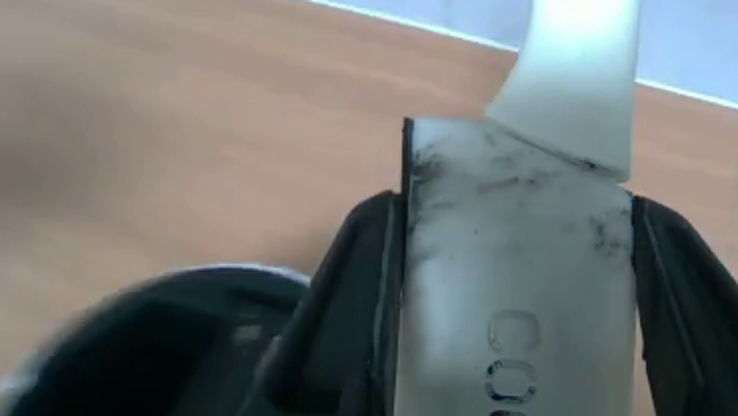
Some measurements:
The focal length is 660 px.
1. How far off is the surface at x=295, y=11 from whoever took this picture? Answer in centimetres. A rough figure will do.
about 74 centimetres
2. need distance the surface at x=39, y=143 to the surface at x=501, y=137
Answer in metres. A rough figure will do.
about 0.68 metres
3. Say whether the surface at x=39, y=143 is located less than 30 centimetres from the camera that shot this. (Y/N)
N
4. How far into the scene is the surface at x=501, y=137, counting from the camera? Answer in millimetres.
about 125 millimetres
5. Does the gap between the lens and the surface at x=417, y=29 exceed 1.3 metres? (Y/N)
N
